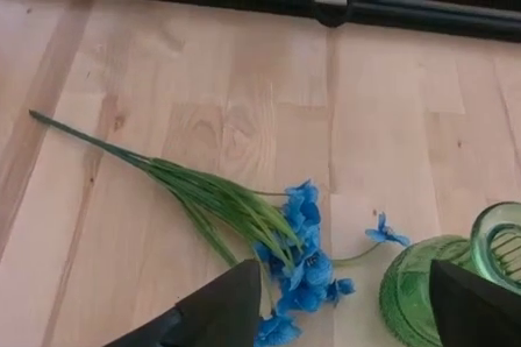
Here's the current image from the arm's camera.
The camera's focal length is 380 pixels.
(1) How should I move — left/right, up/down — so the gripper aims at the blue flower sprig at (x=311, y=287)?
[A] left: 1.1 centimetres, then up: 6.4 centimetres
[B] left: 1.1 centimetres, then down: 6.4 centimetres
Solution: B
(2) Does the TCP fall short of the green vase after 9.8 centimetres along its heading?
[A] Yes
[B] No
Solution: B
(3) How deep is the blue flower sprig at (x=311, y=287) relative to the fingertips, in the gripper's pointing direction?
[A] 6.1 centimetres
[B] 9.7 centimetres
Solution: B
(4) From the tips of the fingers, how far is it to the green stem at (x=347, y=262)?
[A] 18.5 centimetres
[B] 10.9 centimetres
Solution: A
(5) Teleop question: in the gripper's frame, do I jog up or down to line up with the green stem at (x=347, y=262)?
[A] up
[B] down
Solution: B
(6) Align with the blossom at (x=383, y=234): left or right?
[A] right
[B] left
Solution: A
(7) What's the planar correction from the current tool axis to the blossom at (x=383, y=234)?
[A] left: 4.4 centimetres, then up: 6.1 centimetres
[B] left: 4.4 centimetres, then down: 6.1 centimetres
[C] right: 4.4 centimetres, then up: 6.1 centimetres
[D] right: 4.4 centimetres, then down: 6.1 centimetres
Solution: D
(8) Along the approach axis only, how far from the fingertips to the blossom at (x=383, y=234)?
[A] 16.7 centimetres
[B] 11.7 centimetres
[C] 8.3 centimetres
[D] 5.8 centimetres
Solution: A
